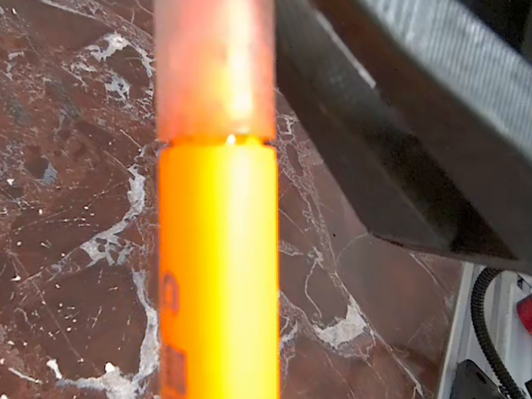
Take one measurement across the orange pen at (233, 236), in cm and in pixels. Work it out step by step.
Real span ≈ 1.4 cm
Edge pixels: (160, 238), (277, 236)
Span in pixels = sqrt((277 - 160)^2 + (238 - 236)^2) = 117 px
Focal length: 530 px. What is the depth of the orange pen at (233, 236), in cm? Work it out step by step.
Depth = focal length * real span / span in pixels = 530 * 1.4 / 117 = 6.3 cm
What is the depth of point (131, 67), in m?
0.452
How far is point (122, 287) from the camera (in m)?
0.316
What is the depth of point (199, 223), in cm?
5.9
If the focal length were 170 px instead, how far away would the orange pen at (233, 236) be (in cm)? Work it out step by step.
Depth = focal length * real span / span in pixels = 170 * 1.4 / 117 = 2.0 cm
